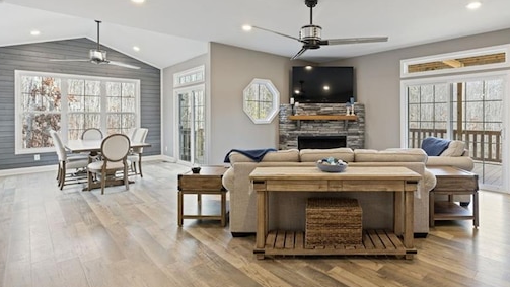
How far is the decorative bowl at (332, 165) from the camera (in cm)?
267.5
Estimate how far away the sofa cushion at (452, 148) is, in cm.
412.1
